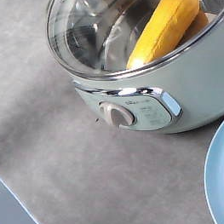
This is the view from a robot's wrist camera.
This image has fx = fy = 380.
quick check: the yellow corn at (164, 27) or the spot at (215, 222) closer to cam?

spot at (215, 222)

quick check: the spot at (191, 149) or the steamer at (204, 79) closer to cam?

steamer at (204, 79)

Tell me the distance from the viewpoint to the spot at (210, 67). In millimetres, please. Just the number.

353

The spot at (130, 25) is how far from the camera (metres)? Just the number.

0.50

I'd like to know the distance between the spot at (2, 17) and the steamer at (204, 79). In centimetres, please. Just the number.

57

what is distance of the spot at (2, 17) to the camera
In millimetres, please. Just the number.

799

